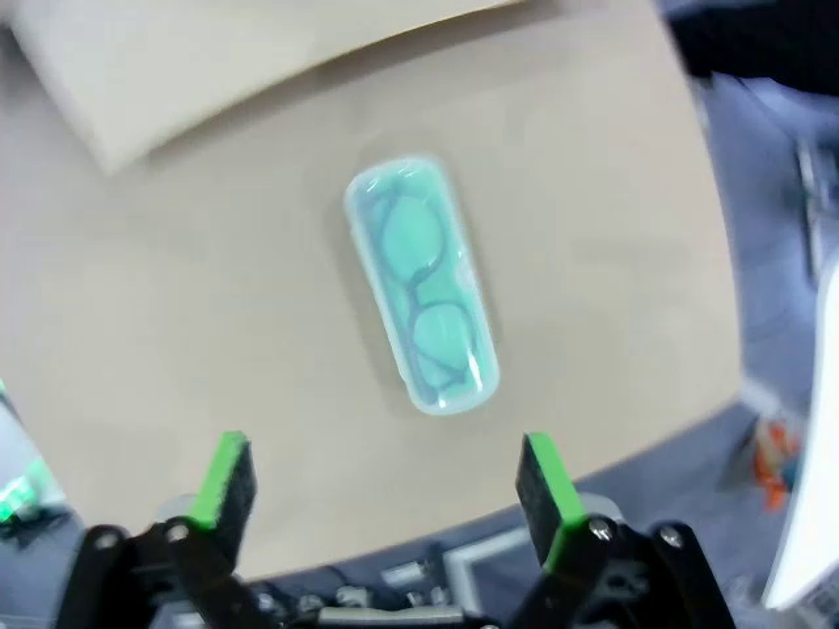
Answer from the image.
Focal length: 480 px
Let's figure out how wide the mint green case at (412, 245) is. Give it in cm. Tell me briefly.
The span of the mint green case at (412, 245) from edge to edge is 6.4 cm.
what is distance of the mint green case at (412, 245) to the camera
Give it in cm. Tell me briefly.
The camera is separated from the mint green case at (412, 245) by 27.8 cm.
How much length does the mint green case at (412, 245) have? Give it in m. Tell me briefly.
At full length, the mint green case at (412, 245) measures close to 0.164 m.
